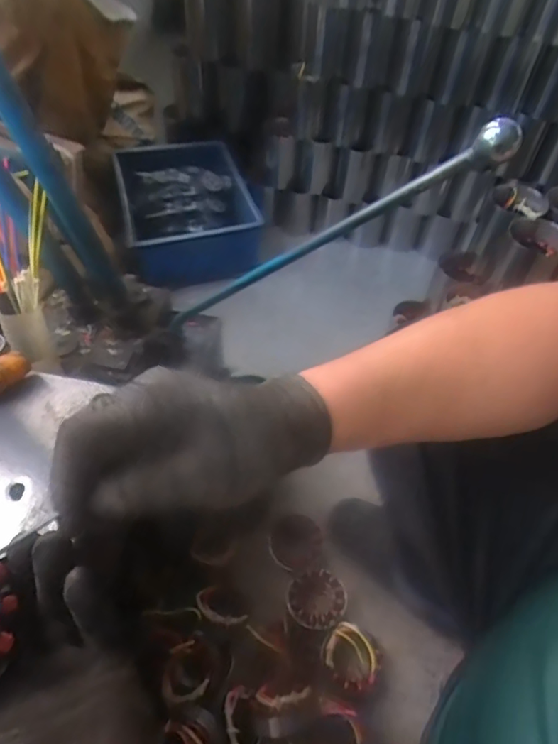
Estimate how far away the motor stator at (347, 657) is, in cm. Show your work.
Edges: (351, 623), (351, 692)
Actual span: about 9.8 cm
Span in the image = 692 - 623 = 69 px
Focal length: about 520 px
Depth = focal length * actual span / span in the image = 520 * 9.8 / 69 = 73.9 cm
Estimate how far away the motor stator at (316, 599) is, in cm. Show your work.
Edges: (321, 568), (321, 631)
Actual span: about 9.5 cm
Span in the image = 631 - 568 = 63 px
Depth = focal length * actual span / span in the image = 520 * 9.5 / 63 = 78.4 cm
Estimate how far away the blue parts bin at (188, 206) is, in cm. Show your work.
Edges: (122, 214), (262, 214)
Actual span: about 34.5 cm
Span in the image = 262 - 122 = 140 px
Depth = focal length * actual span / span in the image = 520 * 34.5 / 140 = 128.1 cm
